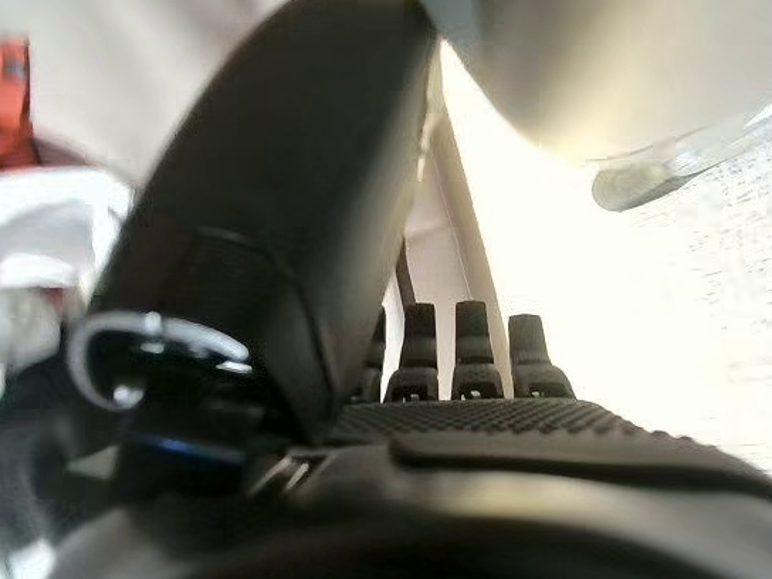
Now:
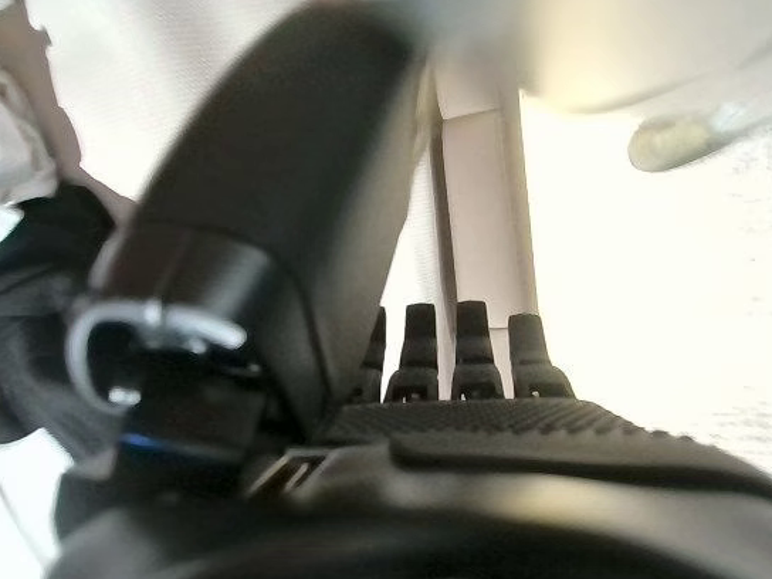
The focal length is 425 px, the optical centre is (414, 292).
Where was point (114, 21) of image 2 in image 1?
[117, 192]
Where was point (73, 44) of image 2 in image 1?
[84, 211]
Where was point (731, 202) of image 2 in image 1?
[690, 275]
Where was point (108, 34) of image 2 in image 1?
[113, 202]
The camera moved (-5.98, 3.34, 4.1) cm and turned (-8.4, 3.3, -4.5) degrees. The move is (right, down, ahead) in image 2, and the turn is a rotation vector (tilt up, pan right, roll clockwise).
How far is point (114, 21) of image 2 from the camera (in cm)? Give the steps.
Match in image 1: (117, 192)
Lens distortion: small
Without the rotation = (117, 192) rotated by (8.4, -3.3, 4.5) degrees = (74, 90)
Parallax in y = 90 − 21 = 69 px
Pixels from centre = 90 − 292 = -202 px
Depth = (focal length × move down − pixels from centre × move ahead) ÷ parallax = (425 × 3.34 − (-202) × 4.1) ÷ 69 = (1419.5 − (-828.2)) ÷ 69 = 2247.7 ÷ 69 = 32.6 cm
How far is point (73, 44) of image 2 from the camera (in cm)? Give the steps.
Match in image 1: (84, 211)
Lens distortion: small
Without the rotation = (84, 211) rotated by (8.4, -3.3, 4.5) degrees = (37, 109)
Parallax in y = 109 − 44 = 65 px
Pixels from centre = 109 − 292 = -183 px
Depth = (focal length × move down − pixels from centre × move ahead) ÷ parallax = (425 × 3.34 − (-183) × 4.1) ÷ 65 = (1419.5 − (-750.3)) ÷ 65 = 2169.8 ÷ 65 = 33.4 cm
